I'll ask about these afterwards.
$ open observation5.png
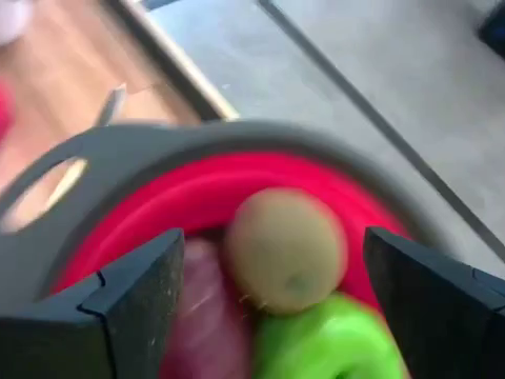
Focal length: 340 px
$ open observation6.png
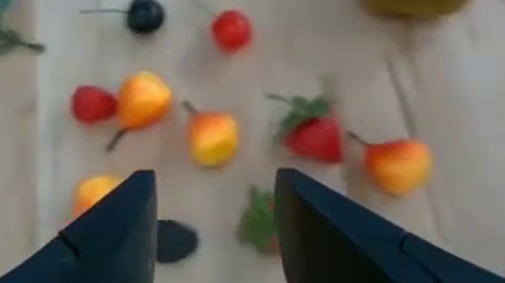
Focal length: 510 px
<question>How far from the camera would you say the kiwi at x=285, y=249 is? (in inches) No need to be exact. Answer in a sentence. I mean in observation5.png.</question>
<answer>It's about 6 in away.</answer>
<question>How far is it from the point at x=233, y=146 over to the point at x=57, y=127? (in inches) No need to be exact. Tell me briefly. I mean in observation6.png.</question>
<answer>Approximately 4 in.</answer>
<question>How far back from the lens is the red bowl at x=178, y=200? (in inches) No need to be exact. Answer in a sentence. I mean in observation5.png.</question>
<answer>Its depth is about 6 in.</answer>
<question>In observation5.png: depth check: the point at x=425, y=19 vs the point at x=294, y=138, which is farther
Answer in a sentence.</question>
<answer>I think the point at x=425, y=19.</answer>
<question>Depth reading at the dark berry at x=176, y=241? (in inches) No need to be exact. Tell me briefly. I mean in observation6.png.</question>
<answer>11 in from the camera.</answer>
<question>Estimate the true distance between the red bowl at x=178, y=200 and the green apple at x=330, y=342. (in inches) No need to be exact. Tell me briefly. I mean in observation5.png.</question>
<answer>Roughly 4 in in a straight line.</answer>
